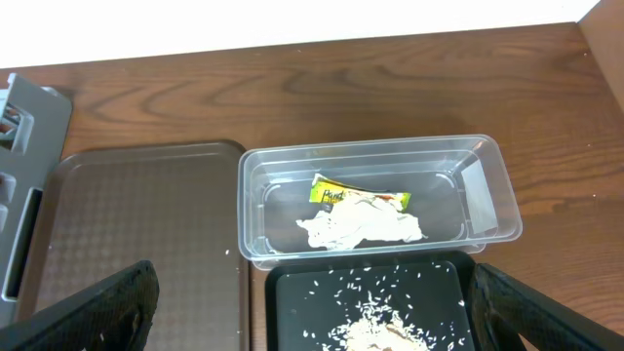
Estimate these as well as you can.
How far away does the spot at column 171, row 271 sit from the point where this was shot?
43.4 cm
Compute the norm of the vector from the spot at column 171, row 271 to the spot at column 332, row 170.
26.5 cm
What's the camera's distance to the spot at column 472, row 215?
44.2 cm
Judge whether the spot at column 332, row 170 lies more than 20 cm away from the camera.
Yes
